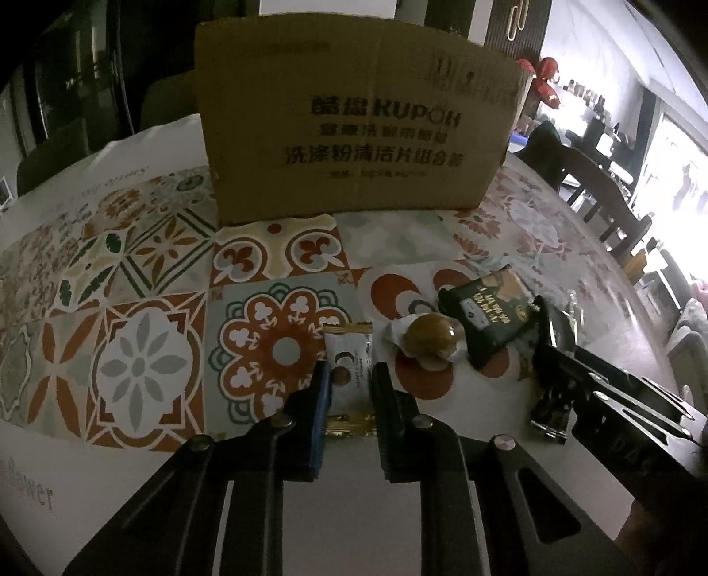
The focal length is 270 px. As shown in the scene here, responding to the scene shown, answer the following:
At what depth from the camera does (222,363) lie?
0.419 feet

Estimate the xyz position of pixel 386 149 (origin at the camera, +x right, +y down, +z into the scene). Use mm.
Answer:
(24, -103, 164)

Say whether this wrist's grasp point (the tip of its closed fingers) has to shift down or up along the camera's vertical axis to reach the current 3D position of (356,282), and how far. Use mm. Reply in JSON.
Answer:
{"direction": "up", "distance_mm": 47}

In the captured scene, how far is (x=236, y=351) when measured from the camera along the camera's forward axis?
0.434 feet

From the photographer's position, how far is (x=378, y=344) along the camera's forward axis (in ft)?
0.469

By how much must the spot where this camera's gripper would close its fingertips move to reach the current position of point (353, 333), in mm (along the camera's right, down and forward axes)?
(2, -19, 0)

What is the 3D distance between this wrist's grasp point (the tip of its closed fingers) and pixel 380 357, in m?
0.019

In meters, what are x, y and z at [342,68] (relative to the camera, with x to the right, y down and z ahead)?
(-0.004, -0.129, 0.109)

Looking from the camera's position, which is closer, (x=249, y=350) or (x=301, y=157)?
(x=249, y=350)

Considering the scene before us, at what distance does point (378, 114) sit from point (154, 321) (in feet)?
0.617

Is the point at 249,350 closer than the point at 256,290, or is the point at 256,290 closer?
the point at 249,350

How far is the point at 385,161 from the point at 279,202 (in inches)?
3.16

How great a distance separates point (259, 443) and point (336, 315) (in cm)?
9.3

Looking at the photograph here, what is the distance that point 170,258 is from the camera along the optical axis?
0.165 metres

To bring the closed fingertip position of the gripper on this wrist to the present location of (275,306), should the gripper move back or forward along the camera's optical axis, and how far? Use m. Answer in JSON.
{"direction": "forward", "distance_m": 0.021}

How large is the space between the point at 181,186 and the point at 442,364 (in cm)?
28.4

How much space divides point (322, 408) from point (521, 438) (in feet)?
0.375

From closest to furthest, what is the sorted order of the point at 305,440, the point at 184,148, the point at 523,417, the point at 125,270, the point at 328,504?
1. the point at 305,440
2. the point at 328,504
3. the point at 523,417
4. the point at 125,270
5. the point at 184,148

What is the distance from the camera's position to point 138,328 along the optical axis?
131 mm

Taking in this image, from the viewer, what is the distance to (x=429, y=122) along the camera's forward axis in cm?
14.9

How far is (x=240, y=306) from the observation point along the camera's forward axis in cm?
14.9

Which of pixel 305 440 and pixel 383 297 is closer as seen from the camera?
pixel 305 440

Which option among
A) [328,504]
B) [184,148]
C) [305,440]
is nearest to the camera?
[305,440]

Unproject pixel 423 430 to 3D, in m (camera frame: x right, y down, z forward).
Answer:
(0.022, 0.038, 0.072)

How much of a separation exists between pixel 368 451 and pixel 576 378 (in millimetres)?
110

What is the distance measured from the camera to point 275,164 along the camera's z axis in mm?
155

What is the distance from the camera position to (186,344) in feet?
0.428
